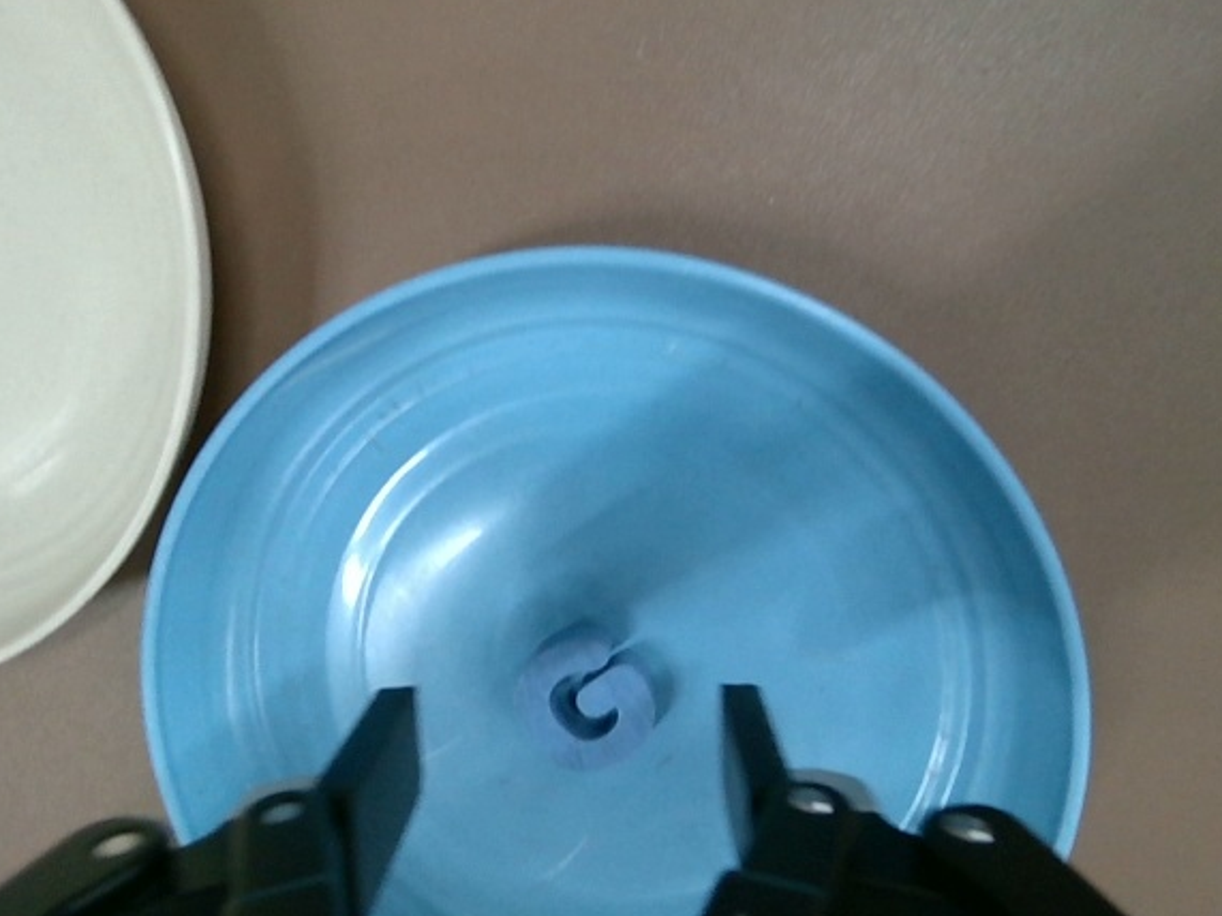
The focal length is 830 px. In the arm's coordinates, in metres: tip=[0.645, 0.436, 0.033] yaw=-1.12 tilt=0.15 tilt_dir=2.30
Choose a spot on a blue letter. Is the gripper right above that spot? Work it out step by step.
Blue letter: pixel (596, 696)
Going straight down, the gripper lands at: (584, 673)
Gap right in the picture ≈ 0.003 m
Gap up in the picture ≈ -0.004 m
Picture right, in the arm's axes = (cos(yaw), sin(yaw)) = (cos(-1.12), sin(-1.12)) = (0.436, -0.900)
Picture up, in the arm's axes = (-sin(yaw), cos(yaw)) = (0.900, 0.436)
Move = gap right × picture right + gap up × picture up = 0.003 × (0.436, -0.900) + (-0.004) × (0.900, 0.436) = (-0.002, -0.004) m
Target = tip + move = (0.645, 0.436) + (-0.002, -0.004) = (0.643, 0.432) m
Distance to move = √((-0.002)² + (-0.004)²) = 0.004 m
Lined up (within 0.02 m)? 0.004 < 0.02, so yes
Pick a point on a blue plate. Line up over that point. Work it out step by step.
Blue plate: pixel (874, 463)
Going straight down, the gripper lands at: (584, 673)
Gap right in the picture ≈ 0.062 m
Gap up in the picture ≈ 0.049 m
Picture right, in the arm's axes = (cos(yaw), sin(yaw)) = (cos(-1.12), sin(-1.12)) = (0.436, -0.900)
Picture up, in the arm's axes = (-sin(yaw), cos(yaw)) = (0.900, 0.436)
Move = gap right × picture right + gap up × picture up = 0.062 × (0.436, -0.900) + 0.049 × (0.900, 0.436) = (0.071, -0.034) m
Target = tip + move = (0.645, 0.436) + (0.071, -0.034) = (0.716, 0.402) m
Distance to move = √(0.071² + (-0.034)²) = 0.079 m
Lined up to begin with (within 0.02 m)? 0.079 ≥ 0.02, so no
